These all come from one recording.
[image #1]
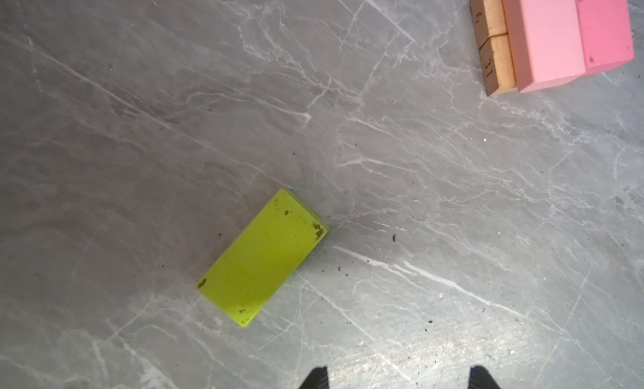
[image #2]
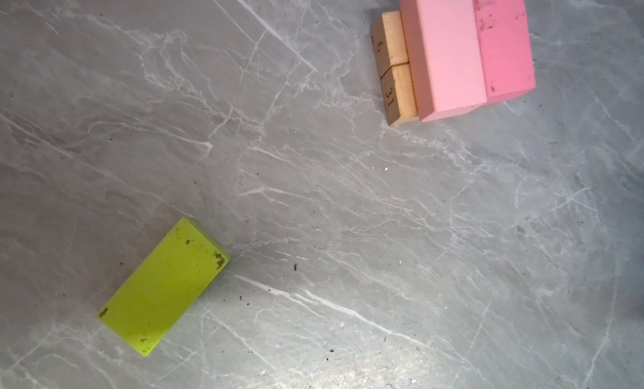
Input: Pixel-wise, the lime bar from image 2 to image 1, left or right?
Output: right
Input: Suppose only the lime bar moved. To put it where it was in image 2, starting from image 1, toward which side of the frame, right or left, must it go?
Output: left
